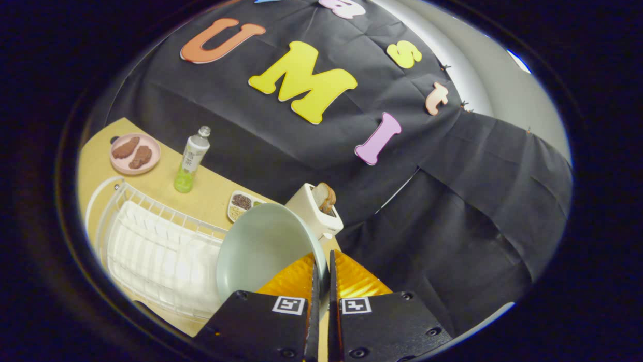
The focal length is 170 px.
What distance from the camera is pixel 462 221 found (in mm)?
576

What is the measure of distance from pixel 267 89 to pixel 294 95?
0.111 metres

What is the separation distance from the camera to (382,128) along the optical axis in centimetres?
77.1

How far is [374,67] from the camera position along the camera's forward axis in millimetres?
570

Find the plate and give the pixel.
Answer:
[260,248]

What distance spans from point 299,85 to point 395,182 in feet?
2.743

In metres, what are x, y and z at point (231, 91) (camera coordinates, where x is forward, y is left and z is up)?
(0.459, 0.335, 0.381)

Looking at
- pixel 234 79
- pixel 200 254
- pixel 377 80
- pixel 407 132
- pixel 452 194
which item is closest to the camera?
pixel 200 254

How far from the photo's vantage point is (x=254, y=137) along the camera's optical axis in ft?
1.981

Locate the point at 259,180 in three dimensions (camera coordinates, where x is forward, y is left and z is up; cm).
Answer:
(71.6, 27.7, 0.3)

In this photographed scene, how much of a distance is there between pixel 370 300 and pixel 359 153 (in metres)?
0.802

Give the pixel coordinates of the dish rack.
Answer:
(157, 250)

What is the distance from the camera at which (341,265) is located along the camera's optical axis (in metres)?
0.112

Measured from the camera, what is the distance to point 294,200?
61.0 cm

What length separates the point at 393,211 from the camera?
92.9cm

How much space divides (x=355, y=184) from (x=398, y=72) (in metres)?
0.765

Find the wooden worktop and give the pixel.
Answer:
[146,185]

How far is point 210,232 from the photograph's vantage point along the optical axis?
348mm

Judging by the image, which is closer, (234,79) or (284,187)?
(234,79)

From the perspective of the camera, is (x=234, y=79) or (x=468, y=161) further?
(x=468, y=161)
